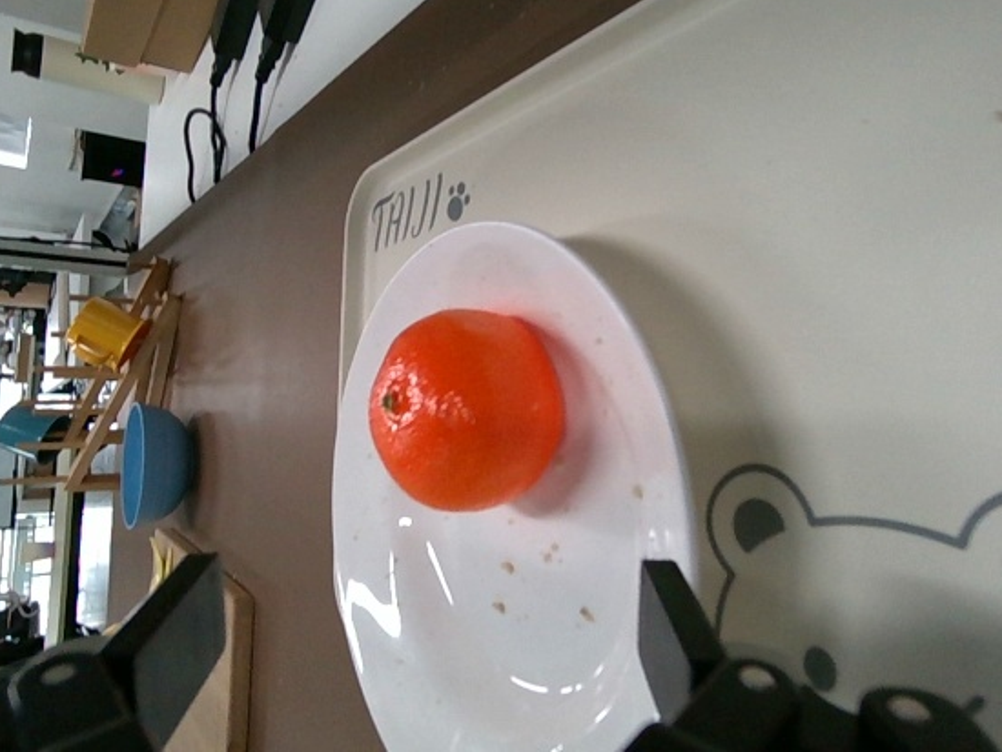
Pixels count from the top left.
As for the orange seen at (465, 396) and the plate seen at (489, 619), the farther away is the plate.
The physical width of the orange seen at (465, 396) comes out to 7.1cm.
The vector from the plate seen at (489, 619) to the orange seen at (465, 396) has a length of 11.9cm.
